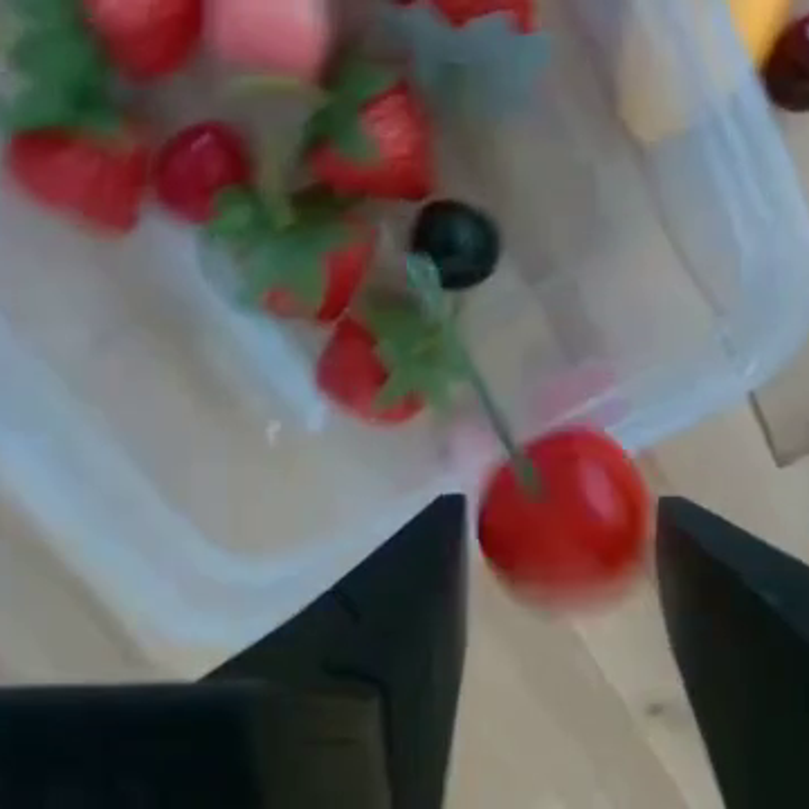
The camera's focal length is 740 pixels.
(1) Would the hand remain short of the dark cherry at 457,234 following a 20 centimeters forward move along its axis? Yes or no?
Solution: No.
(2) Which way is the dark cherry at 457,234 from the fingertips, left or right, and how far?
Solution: Left by 2.5 centimeters.
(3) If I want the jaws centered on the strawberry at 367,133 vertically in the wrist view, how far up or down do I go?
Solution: Up by 5.5 centimeters.
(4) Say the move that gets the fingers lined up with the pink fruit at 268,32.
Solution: Left by 6.5 centimeters, up by 7.6 centimeters.
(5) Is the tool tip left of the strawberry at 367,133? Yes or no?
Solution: No.
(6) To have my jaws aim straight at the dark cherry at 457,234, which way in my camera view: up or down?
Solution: Up.
